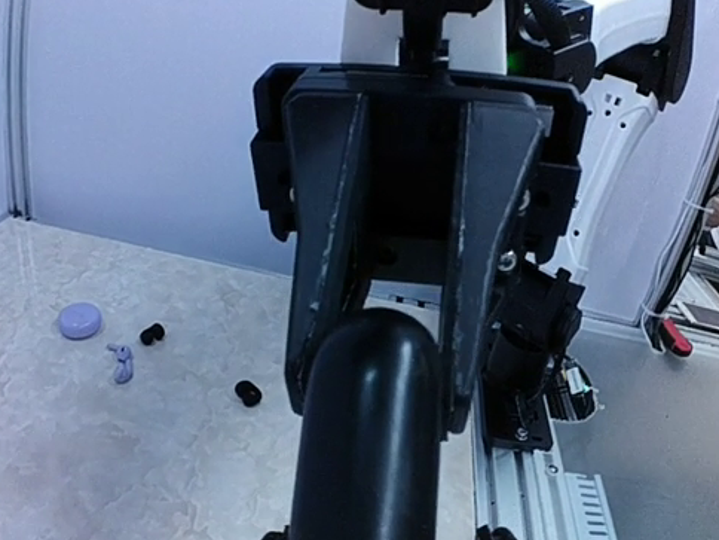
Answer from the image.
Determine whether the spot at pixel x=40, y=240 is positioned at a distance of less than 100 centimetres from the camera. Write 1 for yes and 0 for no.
1
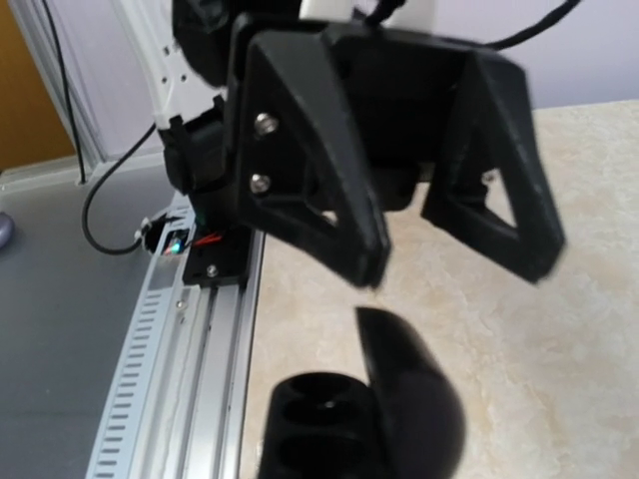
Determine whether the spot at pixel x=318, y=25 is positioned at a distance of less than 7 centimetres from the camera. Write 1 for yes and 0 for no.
0
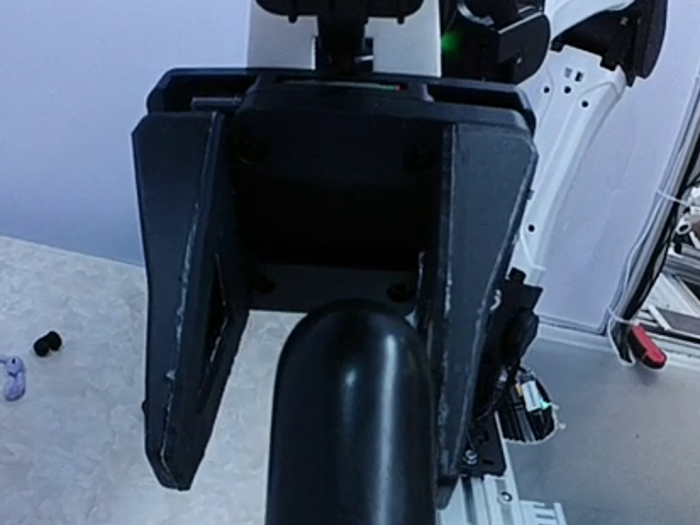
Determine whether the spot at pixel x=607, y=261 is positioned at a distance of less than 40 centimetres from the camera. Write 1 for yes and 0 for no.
0
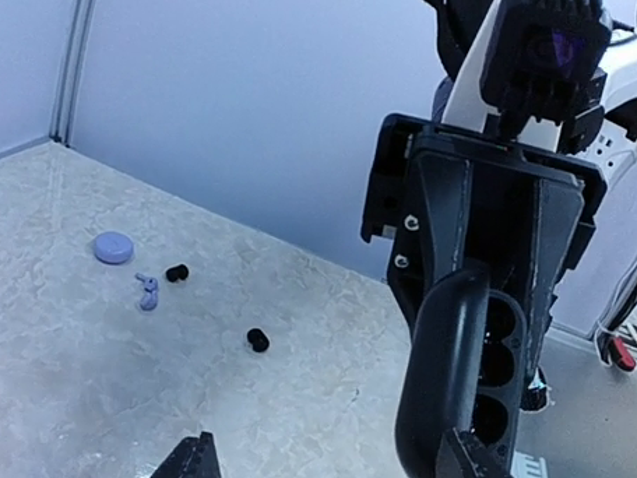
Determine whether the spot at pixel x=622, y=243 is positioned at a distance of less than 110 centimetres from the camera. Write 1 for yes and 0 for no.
1
